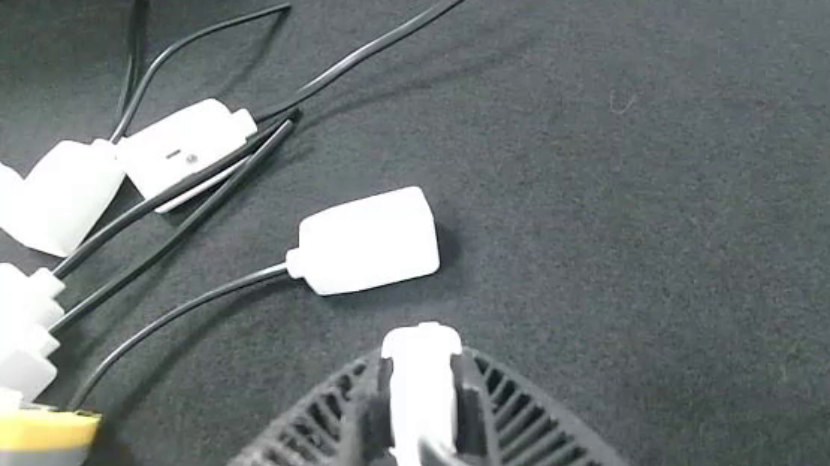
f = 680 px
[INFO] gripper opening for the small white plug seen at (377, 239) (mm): 32
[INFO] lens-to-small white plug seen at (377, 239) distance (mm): 236
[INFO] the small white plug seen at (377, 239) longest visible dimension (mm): 57
